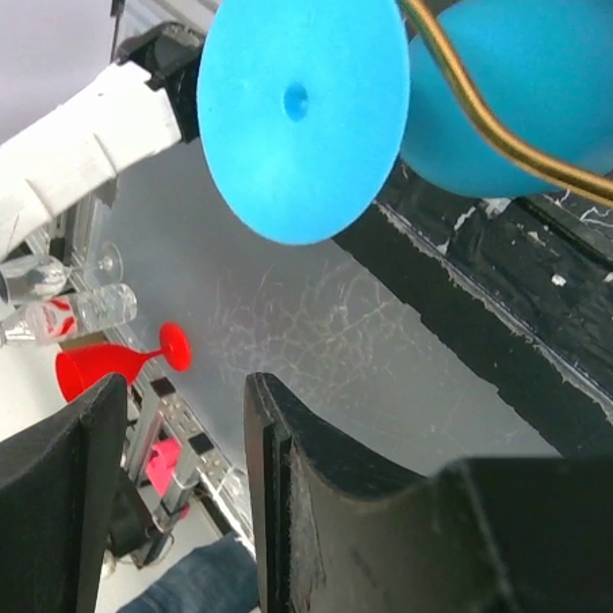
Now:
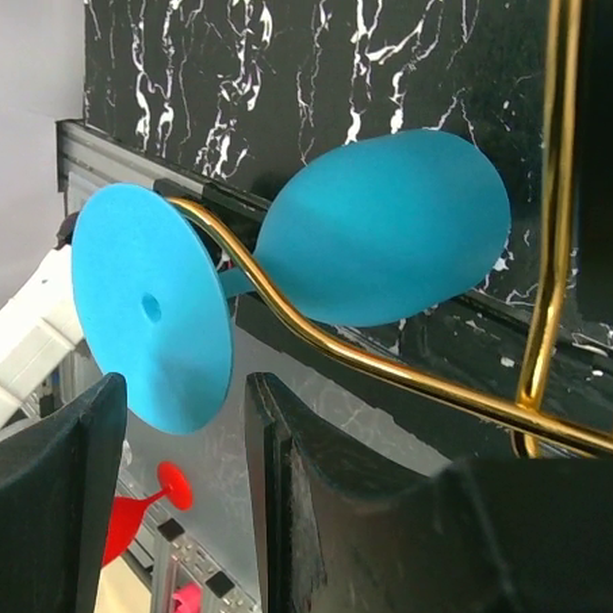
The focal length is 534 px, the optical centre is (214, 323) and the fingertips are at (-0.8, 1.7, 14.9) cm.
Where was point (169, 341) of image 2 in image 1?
[309, 145]
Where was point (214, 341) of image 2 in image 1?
[372, 145]
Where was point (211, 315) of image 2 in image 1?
[379, 112]
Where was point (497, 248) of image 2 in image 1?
out of view
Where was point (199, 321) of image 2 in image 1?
[356, 120]
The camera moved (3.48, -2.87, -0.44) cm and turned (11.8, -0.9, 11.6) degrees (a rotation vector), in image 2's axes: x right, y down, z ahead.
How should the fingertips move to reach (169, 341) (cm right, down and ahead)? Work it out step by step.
Same point in image 1: (309, 145)
Lens distortion: small
Without the rotation = (309, 145) rotated by (-11.8, 0.9, -11.6) degrees = (288, 245)
Parallax in x = 288 − 169 = 119 px
Pixels from centre = 288 − 214 = 74 px
Depth = (focal length × move right − pixels from centre × move ahead) / parallax = (534 × 3.48 − 74 × (-0.44)) / 119 = (1858.32 − (-32.56)) / 119 = 1890.88 / 119 = 15.9 cm
Right of the camera = (x − centre x) × depth / focal length = (169 − 214) × 15.9 / 534 = -1.3 cm
Down from the camera = (y − centre y) × depth / focal length = (341 − 323) × 15.9 / 534 = 0.5 cm
From the fingertips = (right, down, depth) − fingertips = (-1.3, 0.5, 15.9) − (-0.8, 1.7, 14.9) = (-0.5, -1.2, 1.0) cm
Between the fingers? no
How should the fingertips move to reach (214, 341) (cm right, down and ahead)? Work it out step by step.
Same point in image 1: (372, 145)
Lens distortion: small
Without the rotation = (372, 145) rotated by (-11.8, 0.9, -11.6) degrees = (346, 233)
Parallax in x = 346 − 214 = 132 px
Pixels from centre = 346 − 214 = 132 px
Depth = (focal length × move right − pixels from centre × move ahead) / parallax = (534 × 3.48 − 132 × (-0.44)) / 132 = (1858.32 − (-58.08)) / 132 = 1916.4 / 132 = 14.5 cm
Right of the camera = (x − centre x) × depth / focal length = (214 − 214) × 14.5 / 534 = 0.0 cm
Down from the camera = (y − centre y) × depth / focal length = (341 − 323) × 14.5 / 534 = 0.5 cm
From the fingertips = (right, down, depth) − fingertips = (0.0, 0.5, 14.5) − (-0.8, 1.7, 14.9) = (0.8, -1.2, -0.4) cm
Between the fingers? maybe
